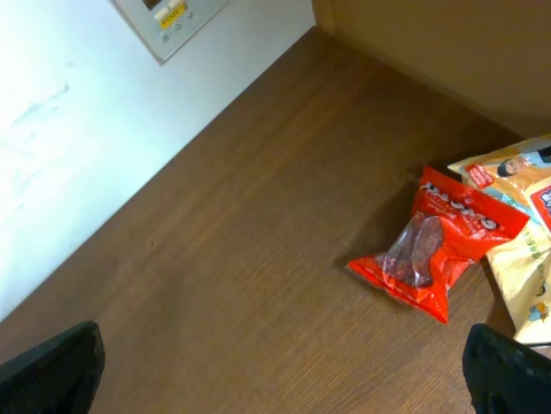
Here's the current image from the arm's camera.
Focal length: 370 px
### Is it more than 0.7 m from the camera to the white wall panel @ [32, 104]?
nope

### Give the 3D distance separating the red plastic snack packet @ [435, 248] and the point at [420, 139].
around 16.6 cm

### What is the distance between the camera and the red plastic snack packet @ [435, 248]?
around 35.8 cm

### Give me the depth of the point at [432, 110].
around 47.6 cm

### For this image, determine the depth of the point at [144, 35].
around 41.9 cm

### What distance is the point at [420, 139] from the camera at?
around 46.4 cm

